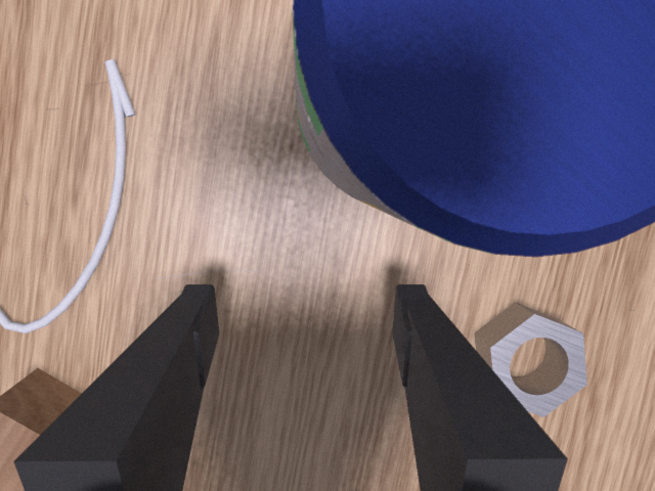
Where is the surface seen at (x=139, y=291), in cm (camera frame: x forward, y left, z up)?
(18.7, 6.6, -1.6)

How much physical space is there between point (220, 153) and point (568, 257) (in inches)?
5.11

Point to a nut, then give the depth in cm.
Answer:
(556,362), 18.9 cm

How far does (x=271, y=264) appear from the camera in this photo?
0.188 meters

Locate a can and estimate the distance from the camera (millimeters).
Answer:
(485, 116), 76 millimeters

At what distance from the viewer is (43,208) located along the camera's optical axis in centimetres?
18.1

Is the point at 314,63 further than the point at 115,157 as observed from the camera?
No

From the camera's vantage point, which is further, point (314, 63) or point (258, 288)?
point (258, 288)

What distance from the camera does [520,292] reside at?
19.4 centimetres

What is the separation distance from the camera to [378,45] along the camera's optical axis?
0.073 meters

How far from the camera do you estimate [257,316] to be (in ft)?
0.624

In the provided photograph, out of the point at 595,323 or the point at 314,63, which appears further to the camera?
the point at 595,323

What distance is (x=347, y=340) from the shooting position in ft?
0.634

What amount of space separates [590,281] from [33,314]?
0.199m

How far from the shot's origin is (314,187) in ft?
0.607

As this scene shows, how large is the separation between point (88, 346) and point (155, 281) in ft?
0.109

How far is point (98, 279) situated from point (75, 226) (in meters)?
0.020

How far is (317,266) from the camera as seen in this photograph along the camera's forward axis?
189 mm

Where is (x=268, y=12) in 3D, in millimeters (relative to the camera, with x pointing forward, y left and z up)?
(176, 20, 77)
